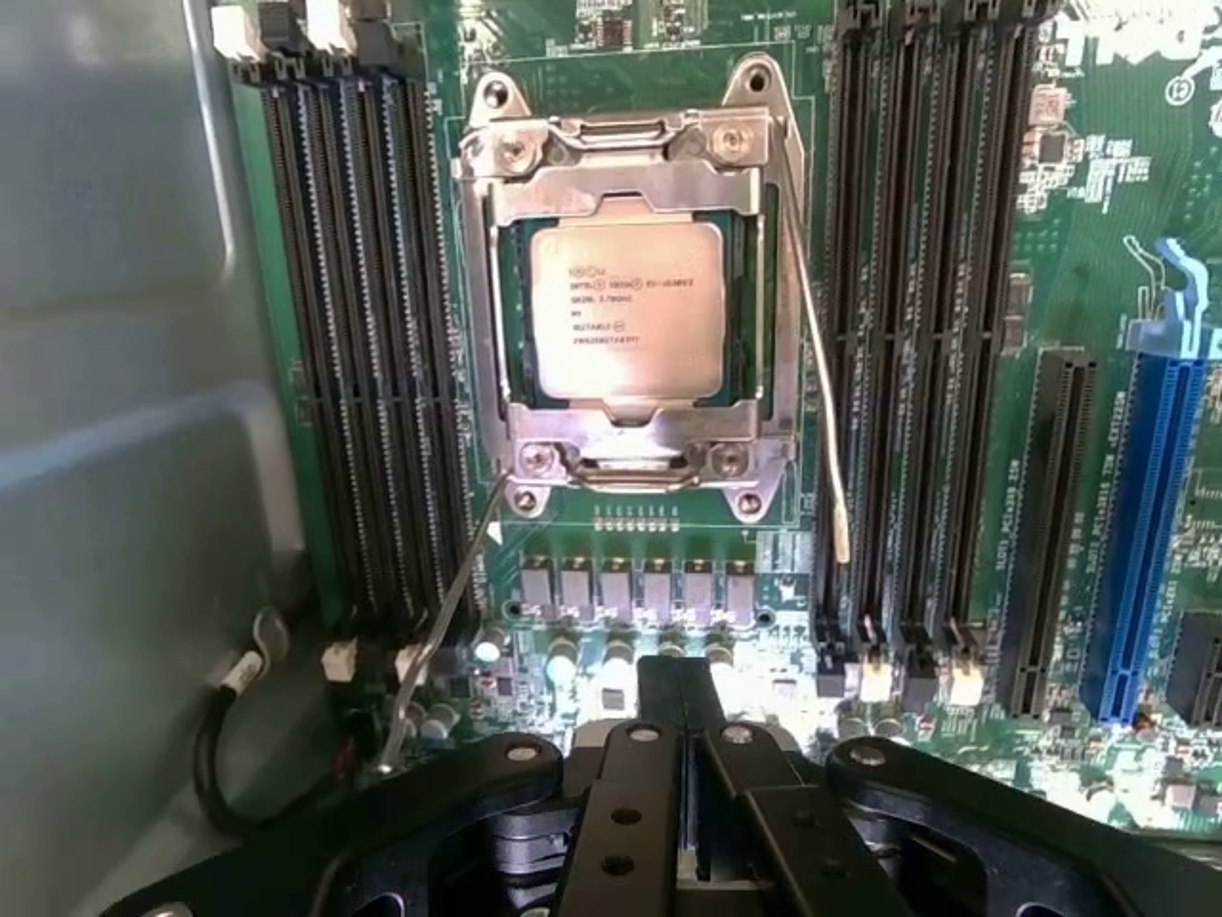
**will need to grip the square metal cpu cover at [625, 295], how wide is it
No need to be exact. Tell me briefly.**
Best guess: 4 centimeters.

**What's the range from the camera to the square metal cpu cover at [625, 295]? No need to be exact. Tell me briefly.**
16 centimeters from the camera.

**what is distance of the broad circuit board to the camera
No need to be exact. Tell me briefly.**
18 centimeters, roughly.

